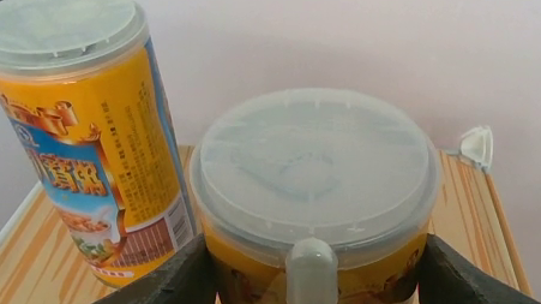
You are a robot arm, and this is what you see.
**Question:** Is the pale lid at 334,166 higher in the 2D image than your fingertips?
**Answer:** yes

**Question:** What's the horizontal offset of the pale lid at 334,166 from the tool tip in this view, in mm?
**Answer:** 4 mm right

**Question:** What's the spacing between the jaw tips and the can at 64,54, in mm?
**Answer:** 116 mm

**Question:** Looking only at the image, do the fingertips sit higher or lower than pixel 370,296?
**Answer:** higher

